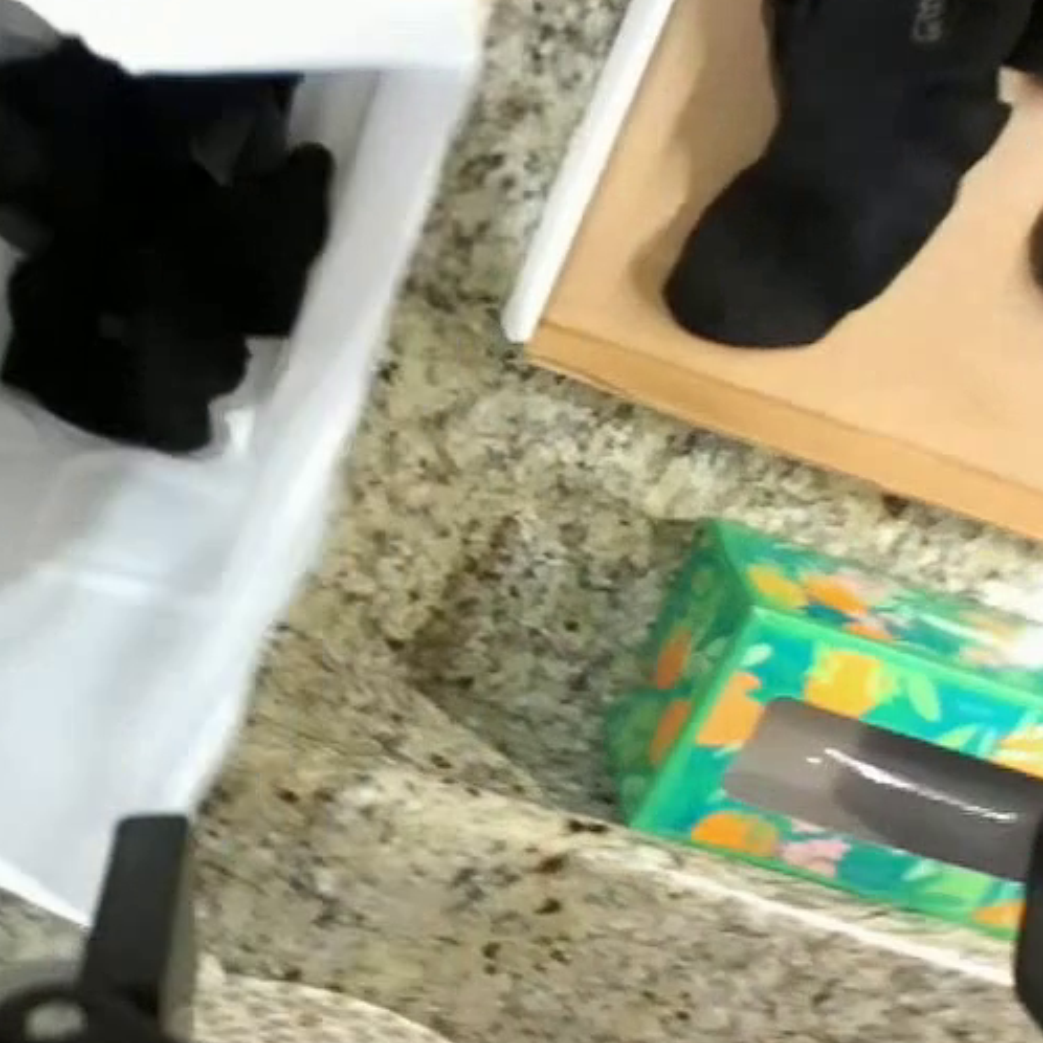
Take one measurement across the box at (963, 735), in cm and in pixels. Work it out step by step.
True size ~ 14.2 cm
Edges: (908, 907), (1002, 614)
Size in pixels = sqrt((1002 - 908)**2 + (907 - 614)**2) = 308 px
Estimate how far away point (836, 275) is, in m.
0.62
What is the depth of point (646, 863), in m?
0.67
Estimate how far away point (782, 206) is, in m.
0.61
